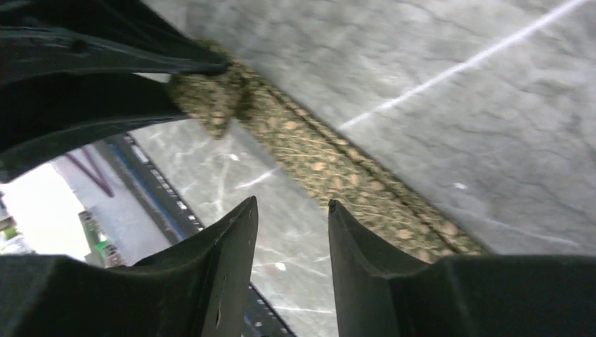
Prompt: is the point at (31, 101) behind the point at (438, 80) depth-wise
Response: yes

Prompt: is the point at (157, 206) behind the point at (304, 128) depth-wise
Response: yes

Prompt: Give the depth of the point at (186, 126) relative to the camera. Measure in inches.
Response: 11.2 in

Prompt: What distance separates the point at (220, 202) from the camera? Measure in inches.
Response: 11.9 in

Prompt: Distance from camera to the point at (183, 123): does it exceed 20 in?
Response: no

